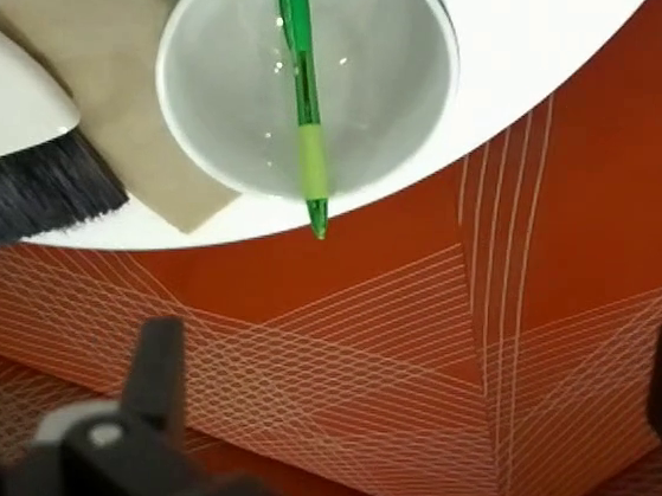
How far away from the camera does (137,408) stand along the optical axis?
0.408 feet

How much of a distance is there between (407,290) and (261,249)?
0.566ft

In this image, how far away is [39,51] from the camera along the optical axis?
1.387 ft

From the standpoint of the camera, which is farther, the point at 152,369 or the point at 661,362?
the point at 661,362

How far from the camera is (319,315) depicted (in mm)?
992

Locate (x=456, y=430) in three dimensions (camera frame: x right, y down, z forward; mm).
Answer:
(160, 238, 1148)

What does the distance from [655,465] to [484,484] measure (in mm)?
221

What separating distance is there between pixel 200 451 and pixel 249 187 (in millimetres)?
816

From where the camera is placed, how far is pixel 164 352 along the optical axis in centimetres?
14.0

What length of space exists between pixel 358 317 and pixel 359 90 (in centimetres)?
60.0

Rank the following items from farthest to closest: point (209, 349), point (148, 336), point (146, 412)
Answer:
point (209, 349)
point (148, 336)
point (146, 412)

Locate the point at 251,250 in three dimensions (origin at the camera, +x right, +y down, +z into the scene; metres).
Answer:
(-0.086, 0.003, 0.918)

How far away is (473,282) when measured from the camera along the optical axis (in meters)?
0.963

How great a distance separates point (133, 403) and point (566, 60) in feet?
1.234

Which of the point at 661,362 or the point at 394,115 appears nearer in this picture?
the point at 661,362

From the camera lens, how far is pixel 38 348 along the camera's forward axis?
955mm

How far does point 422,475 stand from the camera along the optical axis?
1216 millimetres

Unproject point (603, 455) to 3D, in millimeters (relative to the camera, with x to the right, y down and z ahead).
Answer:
(357, 275, 1187)

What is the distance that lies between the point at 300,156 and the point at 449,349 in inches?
27.13

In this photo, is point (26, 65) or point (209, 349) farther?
point (209, 349)

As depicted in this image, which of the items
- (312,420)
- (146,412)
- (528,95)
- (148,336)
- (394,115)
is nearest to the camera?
(146,412)

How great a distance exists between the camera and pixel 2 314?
91.6 cm

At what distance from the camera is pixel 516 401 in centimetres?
110.6
